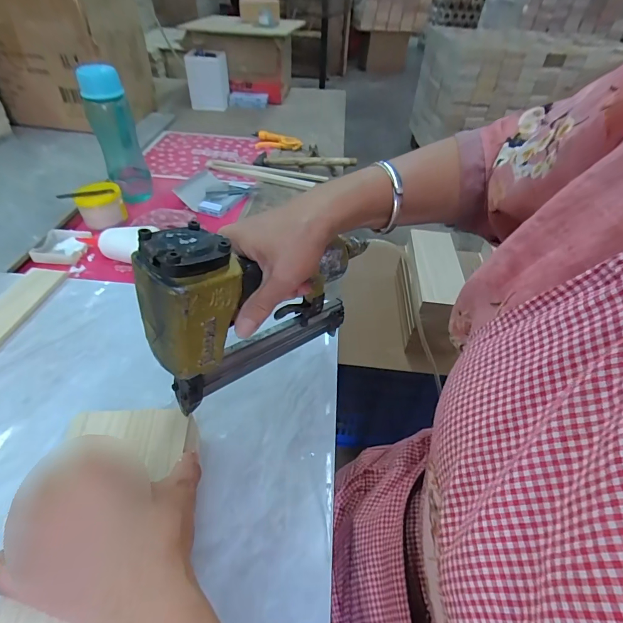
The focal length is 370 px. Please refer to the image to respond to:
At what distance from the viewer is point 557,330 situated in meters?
0.18

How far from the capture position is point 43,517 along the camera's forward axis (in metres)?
0.25

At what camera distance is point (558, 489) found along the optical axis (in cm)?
14.2

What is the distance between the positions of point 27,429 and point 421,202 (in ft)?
1.49

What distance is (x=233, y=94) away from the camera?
4.020 ft

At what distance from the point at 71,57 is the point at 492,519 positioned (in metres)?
1.15

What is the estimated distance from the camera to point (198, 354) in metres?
0.27

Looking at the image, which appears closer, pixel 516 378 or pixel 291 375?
pixel 516 378

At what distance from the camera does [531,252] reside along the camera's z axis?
21.9 cm

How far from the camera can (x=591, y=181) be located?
0.635 feet

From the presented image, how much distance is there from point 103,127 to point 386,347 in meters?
0.72

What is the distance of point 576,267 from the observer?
7.40 inches

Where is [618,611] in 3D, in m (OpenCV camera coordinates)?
(0.089, 0.087, 0.106)

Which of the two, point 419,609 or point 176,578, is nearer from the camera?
point 176,578

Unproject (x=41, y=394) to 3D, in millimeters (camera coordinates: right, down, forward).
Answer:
(-304, 93, 414)

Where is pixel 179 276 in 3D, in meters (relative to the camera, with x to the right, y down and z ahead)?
(-0.082, -0.022, 0.227)

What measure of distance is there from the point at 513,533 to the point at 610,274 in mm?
122

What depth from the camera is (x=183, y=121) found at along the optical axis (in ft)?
3.90

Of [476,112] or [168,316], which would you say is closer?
[168,316]

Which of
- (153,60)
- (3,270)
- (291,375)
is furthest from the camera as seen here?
(153,60)

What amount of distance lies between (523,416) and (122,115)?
0.79m

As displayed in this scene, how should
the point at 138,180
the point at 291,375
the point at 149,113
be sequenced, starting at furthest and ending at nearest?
the point at 149,113, the point at 138,180, the point at 291,375
